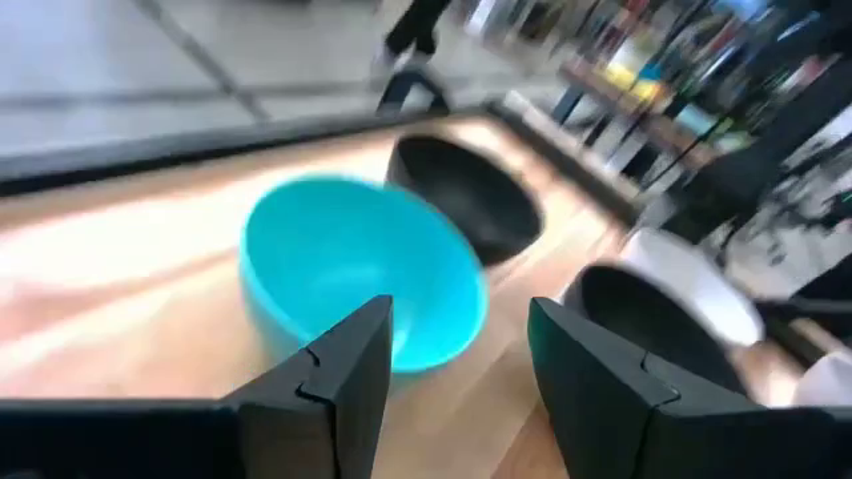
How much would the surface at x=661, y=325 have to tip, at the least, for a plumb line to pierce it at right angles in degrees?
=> 81 degrees
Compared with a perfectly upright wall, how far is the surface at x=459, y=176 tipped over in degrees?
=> 33 degrees
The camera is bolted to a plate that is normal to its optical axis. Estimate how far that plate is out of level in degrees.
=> 54 degrees
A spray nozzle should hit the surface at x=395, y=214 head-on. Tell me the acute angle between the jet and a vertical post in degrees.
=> 68 degrees
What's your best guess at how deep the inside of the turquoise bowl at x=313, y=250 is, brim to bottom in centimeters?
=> 6.2 cm
